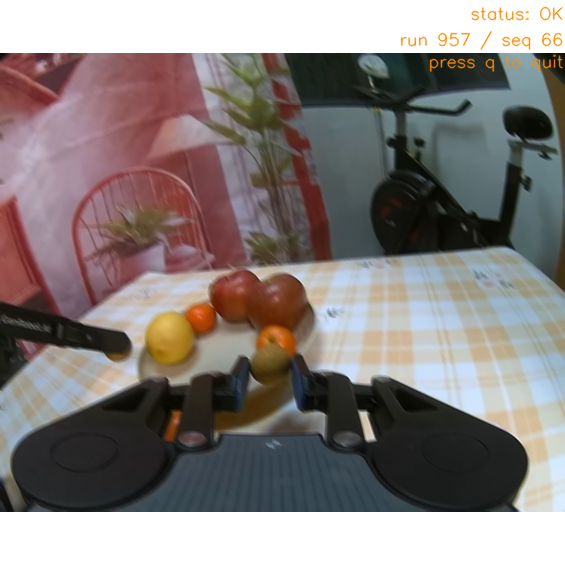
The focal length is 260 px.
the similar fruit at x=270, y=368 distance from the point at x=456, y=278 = 298 mm
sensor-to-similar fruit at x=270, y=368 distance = 131 mm
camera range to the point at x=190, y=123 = 655 mm
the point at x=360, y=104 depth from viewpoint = 1242 mm
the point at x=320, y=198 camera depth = 981 mm
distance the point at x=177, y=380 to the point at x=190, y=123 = 767 mm
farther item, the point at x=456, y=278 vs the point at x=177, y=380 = the point at x=456, y=278
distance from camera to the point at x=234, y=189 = 810 mm
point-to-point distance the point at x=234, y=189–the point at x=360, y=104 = 1179 mm
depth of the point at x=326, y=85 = 1213 mm
